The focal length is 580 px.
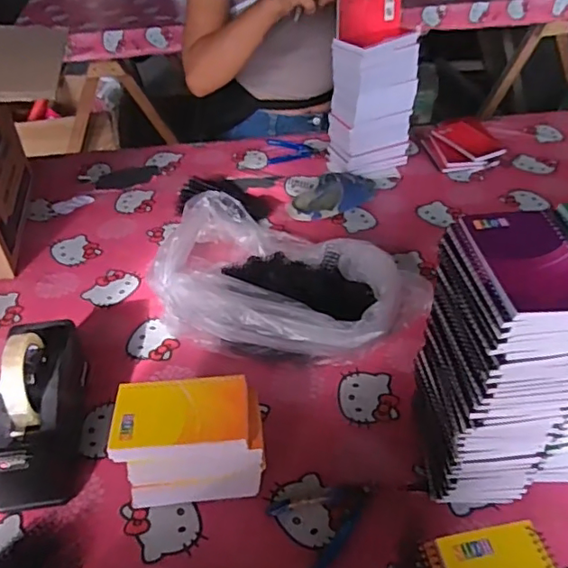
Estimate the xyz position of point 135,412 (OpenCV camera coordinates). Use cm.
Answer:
(-14.8, 12.8, 57.5)

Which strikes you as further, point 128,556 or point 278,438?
point 278,438

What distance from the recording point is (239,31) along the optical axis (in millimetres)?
1063

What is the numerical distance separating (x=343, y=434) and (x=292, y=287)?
220 millimetres

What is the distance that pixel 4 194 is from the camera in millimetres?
960

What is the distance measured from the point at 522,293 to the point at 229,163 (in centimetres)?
87.1

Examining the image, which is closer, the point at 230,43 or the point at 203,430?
the point at 203,430

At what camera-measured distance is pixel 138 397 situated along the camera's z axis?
0.589 meters

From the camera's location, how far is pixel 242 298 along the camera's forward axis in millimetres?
749

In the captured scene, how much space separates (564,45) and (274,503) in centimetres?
249.6

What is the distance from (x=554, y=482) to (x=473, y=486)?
0.099m

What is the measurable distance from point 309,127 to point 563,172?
543 mm

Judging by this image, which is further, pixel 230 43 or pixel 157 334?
pixel 230 43

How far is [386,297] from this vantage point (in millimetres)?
729

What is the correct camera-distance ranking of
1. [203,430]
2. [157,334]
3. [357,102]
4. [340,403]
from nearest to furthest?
[203,430] < [340,403] < [157,334] < [357,102]

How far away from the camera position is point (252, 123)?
1300 millimetres

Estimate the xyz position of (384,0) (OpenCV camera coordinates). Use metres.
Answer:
(0.182, -0.513, 1.041)

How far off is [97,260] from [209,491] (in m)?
0.511

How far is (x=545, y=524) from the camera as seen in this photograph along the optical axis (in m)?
0.588

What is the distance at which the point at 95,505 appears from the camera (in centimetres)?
62.5

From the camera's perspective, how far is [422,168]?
116.3 cm

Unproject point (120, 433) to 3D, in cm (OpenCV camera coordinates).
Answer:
(-15.8, 14.4, 55.6)

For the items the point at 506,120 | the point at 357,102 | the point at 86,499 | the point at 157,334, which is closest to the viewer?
the point at 86,499
